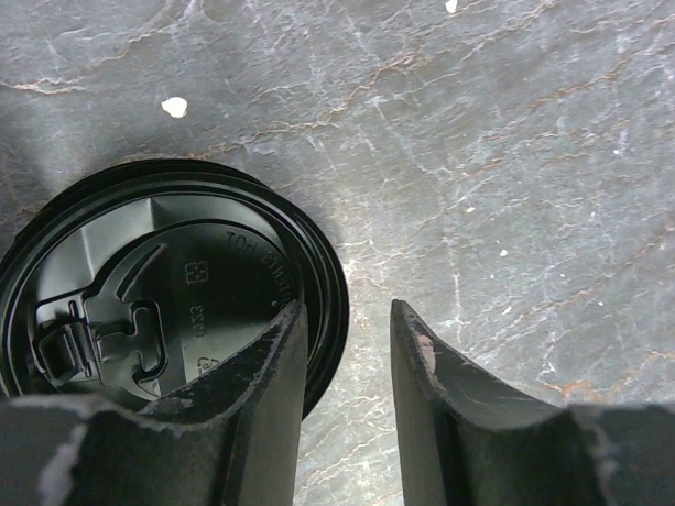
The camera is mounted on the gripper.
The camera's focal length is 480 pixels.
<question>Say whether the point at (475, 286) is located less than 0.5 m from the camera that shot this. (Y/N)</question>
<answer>Y.</answer>
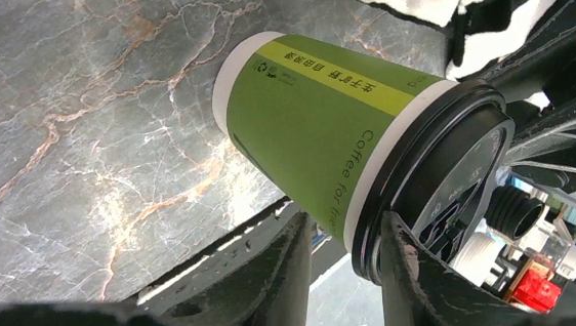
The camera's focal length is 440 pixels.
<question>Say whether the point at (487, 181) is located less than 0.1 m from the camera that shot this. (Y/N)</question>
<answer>N.</answer>
